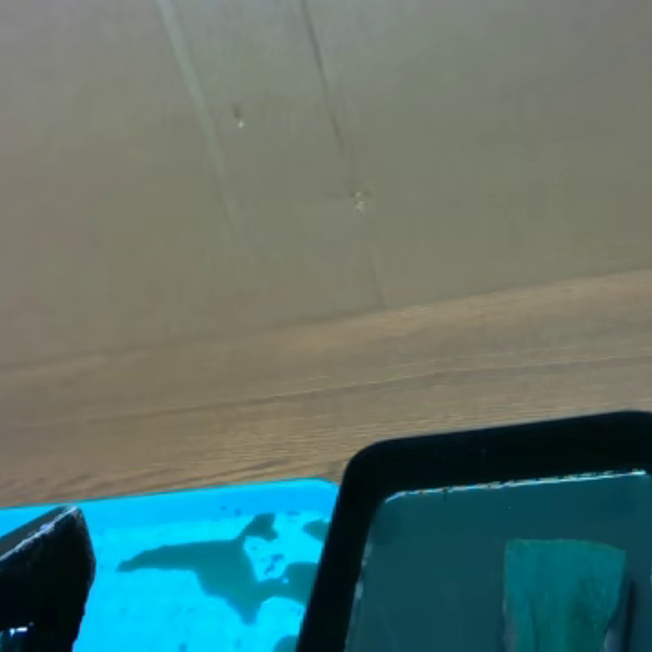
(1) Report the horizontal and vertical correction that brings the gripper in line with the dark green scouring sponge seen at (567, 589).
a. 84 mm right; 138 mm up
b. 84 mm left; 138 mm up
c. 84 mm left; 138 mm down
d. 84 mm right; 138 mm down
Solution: d.
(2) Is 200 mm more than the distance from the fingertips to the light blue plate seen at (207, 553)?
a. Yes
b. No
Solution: b.
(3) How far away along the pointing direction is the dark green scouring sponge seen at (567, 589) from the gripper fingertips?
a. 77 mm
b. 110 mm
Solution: b.
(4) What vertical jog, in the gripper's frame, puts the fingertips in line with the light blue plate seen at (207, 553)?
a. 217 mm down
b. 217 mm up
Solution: a.
